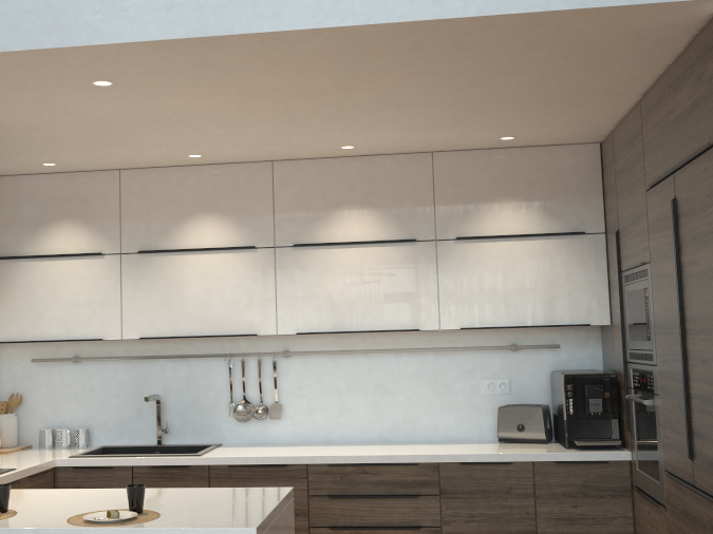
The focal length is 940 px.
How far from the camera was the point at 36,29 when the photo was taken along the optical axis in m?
3.03

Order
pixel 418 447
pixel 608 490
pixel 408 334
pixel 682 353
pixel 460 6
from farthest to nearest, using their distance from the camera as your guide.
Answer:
pixel 408 334 → pixel 418 447 → pixel 608 490 → pixel 682 353 → pixel 460 6

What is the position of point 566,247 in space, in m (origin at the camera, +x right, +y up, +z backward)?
(1.08, 0.10, -4.91)

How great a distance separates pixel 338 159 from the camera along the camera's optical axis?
16.5ft

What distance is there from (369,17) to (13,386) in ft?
11.6

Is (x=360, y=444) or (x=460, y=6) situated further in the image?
(x=360, y=444)

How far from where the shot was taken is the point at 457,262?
4.94 meters

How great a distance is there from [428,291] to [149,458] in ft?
5.49

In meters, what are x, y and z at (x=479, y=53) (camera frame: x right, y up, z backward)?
(0.43, 0.75, -3.30)

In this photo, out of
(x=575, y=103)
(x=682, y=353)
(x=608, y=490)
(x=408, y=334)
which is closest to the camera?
(x=682, y=353)

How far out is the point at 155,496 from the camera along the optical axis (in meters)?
3.48

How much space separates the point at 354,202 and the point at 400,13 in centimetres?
212

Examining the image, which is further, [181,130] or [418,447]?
[418,447]

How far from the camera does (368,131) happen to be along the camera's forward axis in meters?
4.45

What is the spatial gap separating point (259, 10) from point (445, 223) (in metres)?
2.21

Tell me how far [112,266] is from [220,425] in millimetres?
1090

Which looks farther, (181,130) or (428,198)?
(428,198)

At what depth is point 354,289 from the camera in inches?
196

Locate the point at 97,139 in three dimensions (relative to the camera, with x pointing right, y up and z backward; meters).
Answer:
(-1.23, 0.61, -4.38)

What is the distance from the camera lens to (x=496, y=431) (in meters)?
5.18

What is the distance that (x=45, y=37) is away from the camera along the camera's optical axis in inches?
119

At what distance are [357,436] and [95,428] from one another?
152cm

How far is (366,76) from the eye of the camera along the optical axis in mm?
3528
